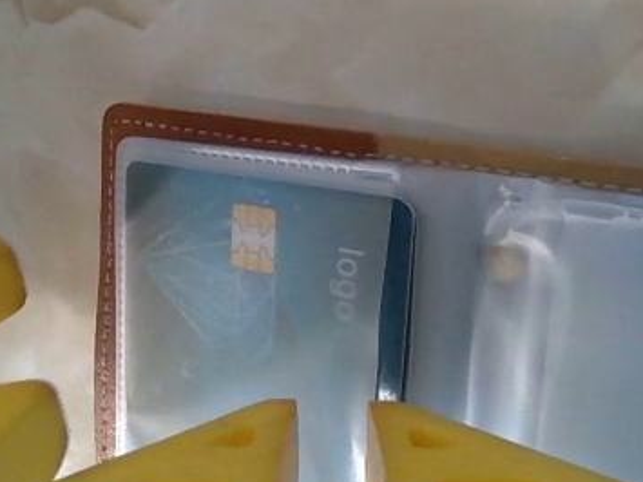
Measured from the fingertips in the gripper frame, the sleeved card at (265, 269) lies 12 mm left, 4 mm up and 34 mm forward.
